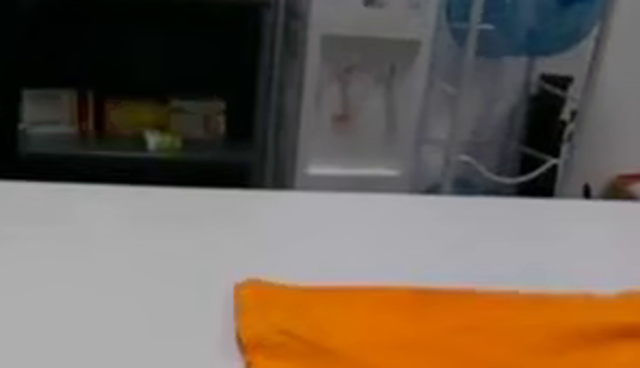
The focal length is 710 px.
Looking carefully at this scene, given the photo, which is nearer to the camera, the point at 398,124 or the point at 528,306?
the point at 528,306

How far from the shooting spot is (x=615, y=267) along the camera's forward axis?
0.546 metres

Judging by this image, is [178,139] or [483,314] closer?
[483,314]

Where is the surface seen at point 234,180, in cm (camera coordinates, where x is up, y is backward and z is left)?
(0.6, -181.2, 22.0)

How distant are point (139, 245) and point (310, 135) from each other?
122.1 cm

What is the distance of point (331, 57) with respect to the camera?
5.401 ft

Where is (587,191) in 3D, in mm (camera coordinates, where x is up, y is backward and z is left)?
(-27, -2126, -773)

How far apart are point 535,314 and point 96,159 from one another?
1422 mm

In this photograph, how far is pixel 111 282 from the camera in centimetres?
44.2

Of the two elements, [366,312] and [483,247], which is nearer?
[366,312]

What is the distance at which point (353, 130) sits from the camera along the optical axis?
68.33 inches

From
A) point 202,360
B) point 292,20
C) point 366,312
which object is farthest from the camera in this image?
point 292,20

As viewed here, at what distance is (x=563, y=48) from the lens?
5.618 ft

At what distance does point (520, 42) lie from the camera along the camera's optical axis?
5.549 ft

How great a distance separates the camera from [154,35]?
1846 millimetres

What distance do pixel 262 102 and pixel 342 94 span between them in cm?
20.6

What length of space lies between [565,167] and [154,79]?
1.104 meters

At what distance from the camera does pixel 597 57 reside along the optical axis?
179.3 centimetres

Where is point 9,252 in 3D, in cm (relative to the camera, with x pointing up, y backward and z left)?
(-4.6, -46.5, 21.0)

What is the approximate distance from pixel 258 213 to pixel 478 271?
17.8 centimetres

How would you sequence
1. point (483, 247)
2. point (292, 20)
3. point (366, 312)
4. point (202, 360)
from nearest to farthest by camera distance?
1. point (202, 360)
2. point (366, 312)
3. point (483, 247)
4. point (292, 20)

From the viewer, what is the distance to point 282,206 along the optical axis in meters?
0.592

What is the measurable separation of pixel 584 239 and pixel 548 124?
5.018 ft
